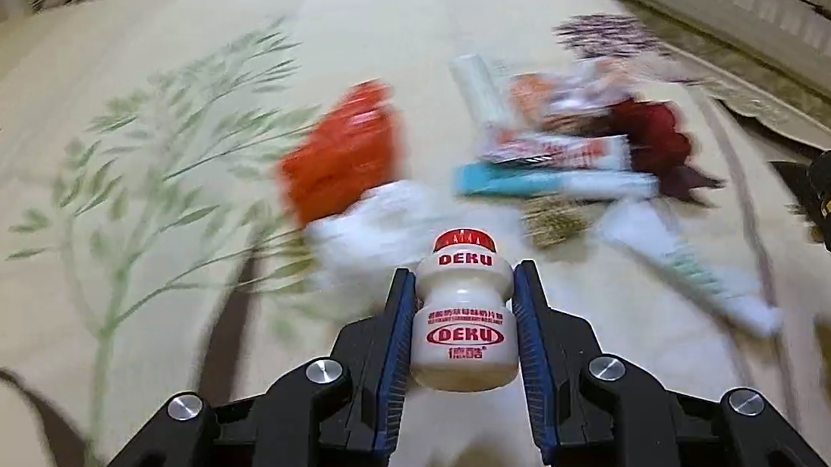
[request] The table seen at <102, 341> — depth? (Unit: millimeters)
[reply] 130 mm
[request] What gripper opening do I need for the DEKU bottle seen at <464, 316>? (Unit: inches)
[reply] 0.9 in
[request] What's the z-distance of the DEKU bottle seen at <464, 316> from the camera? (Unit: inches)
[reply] 4.0 in
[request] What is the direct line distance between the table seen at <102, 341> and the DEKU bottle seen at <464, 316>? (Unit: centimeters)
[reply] 14.7 cm
